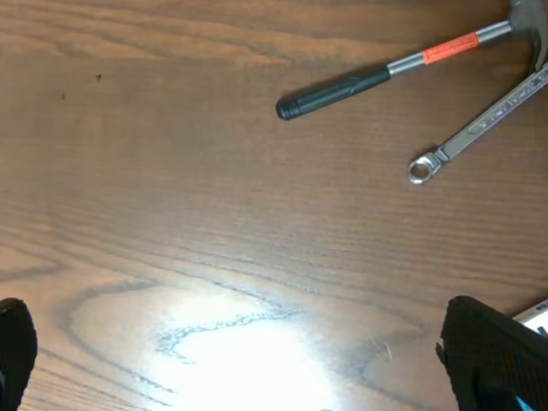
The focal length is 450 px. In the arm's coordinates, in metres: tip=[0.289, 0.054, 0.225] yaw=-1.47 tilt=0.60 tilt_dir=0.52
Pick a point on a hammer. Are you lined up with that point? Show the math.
Hammer: at (527, 21)
Spot straight below the gripper: (319, 254)
Error right in the image ~ 0.137 m
Error up in the image ~ 0.153 m
Image right, in the arm's axes = (cos(yaw), sin(yaw)) = (cos(-1.47), sin(-1.47)) = (0.101, -0.995)
Image up, in the arm's axes = (-sin(yaw), cos(yaw)) = (0.995, 0.101)
Move = error right * image right + error up * image up = 0.137 * (0.101, -0.995) + 0.153 * (0.995, 0.101) = (0.166, -0.121) m
New position = tip + move = (0.289, 0.054) + (0.166, -0.121) = (0.455, -0.067) m
Distance to move = sqrt(0.166**2 + (-0.121)**2) = 0.205 m
Lined up (within 0.02 m)? 0.205 >= 0.02, so no
